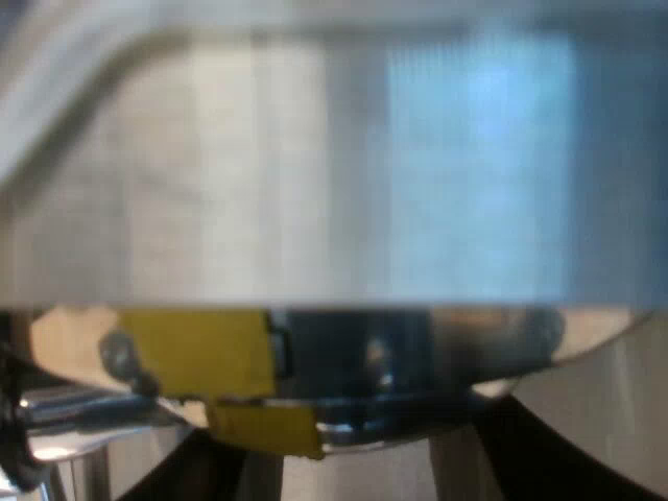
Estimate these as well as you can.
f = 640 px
Find the distance between the surface at (580,469) and the camera.
A) 7.2 cm
B) 10.8 cm
A)
